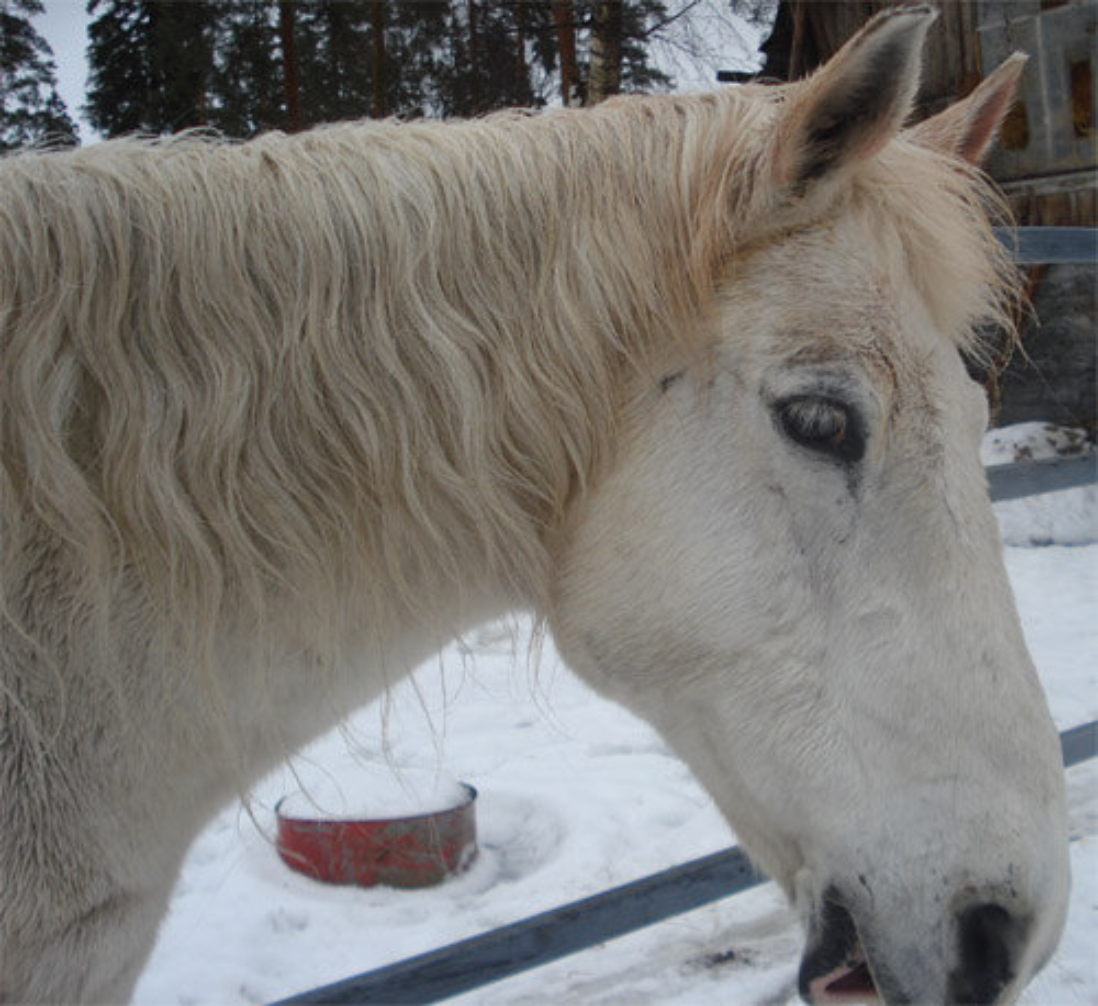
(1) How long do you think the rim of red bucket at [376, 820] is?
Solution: about 1.9 feet
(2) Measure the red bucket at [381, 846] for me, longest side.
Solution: about 1.8 feet
